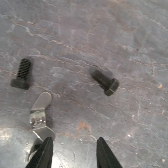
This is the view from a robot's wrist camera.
### Let me know how far beyond the silver wing nut at (40, 115) pixel (73, 149) sits along the viewing direction. [metres] Digits only.
0.025

### Let me know how far beyond pixel (13, 69) pixel (129, 124) sits along the viewing direction. [metres] Digits only.
0.047

### Let me know how far beyond pixel (61, 35) pixel (161, 19) sits along the viewing direction. [metres] Digits only.
0.051

### What's the depth of pixel (24, 69) in this frame (metres)? Digits only.
0.114

